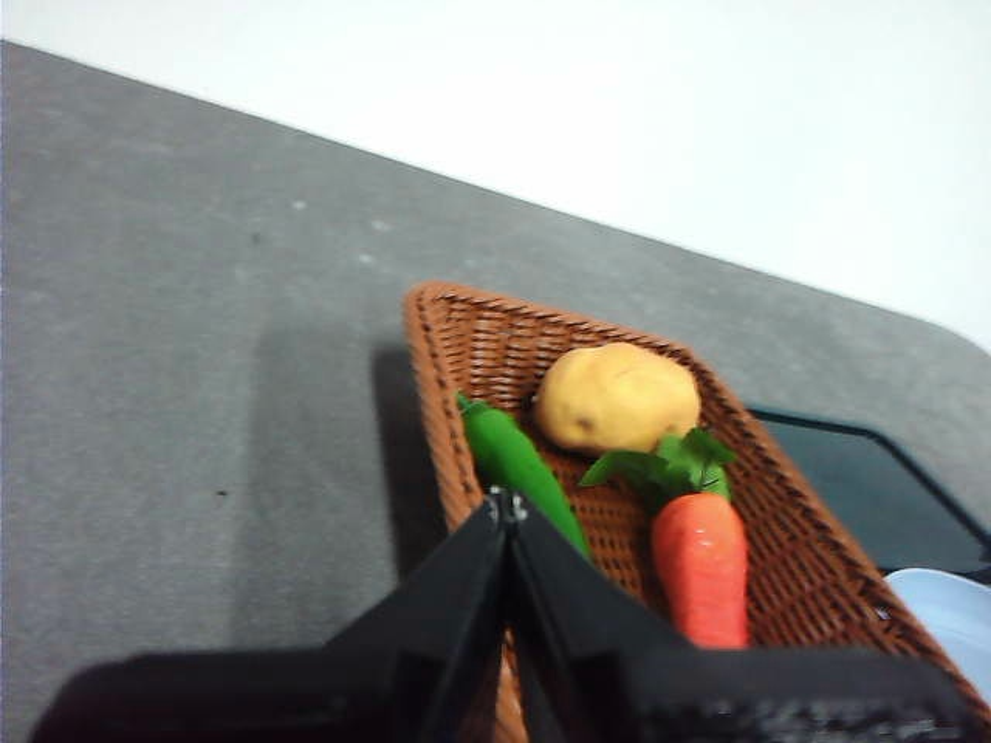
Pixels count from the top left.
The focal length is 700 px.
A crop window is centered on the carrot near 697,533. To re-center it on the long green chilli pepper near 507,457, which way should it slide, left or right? left
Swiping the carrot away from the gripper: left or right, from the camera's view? right
